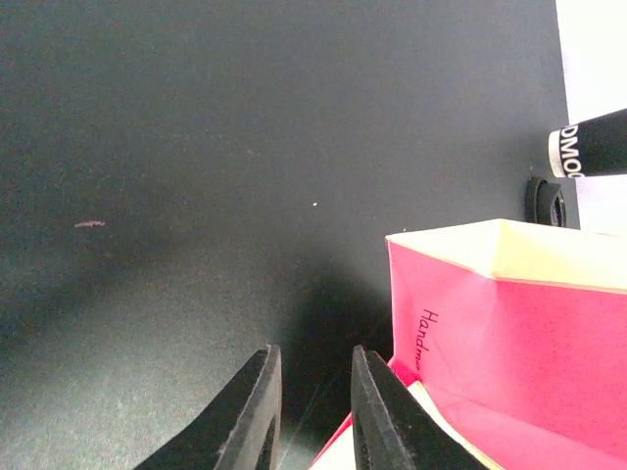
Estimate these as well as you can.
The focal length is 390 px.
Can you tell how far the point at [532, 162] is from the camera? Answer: The distance from the camera to the point at [532, 162] is 43.7 cm.
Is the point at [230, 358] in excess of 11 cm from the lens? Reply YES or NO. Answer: YES.
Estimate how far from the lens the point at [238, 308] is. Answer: The point at [238, 308] is at a depth of 15.3 cm.
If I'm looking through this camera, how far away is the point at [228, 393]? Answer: The point at [228, 393] has a depth from the camera of 6.8 cm.
